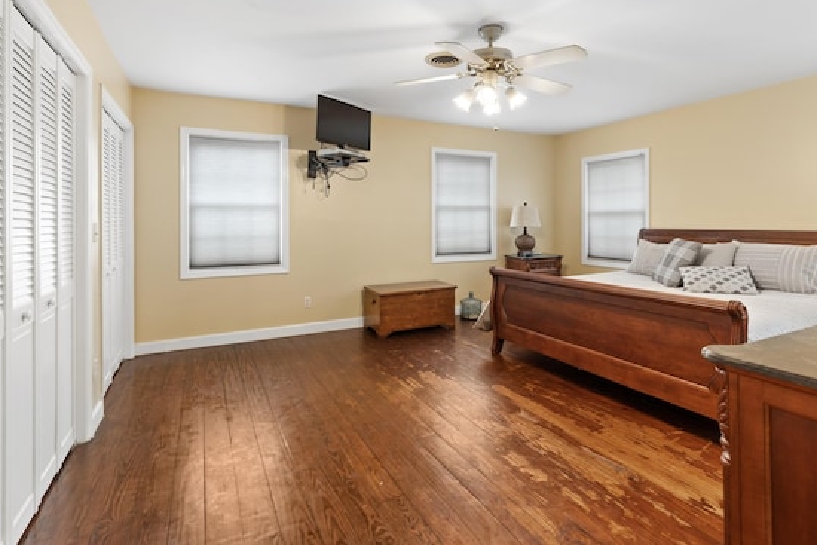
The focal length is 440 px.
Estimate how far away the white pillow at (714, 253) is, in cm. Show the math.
Edge pixels: (699, 254), (735, 254)
Actual size ≈ 32.1 cm
Size in pixels = 735 - 699 = 36 px
Depth = focal length * actual size / size in pixels = 440 * 32.1 / 36 = 392.3 cm
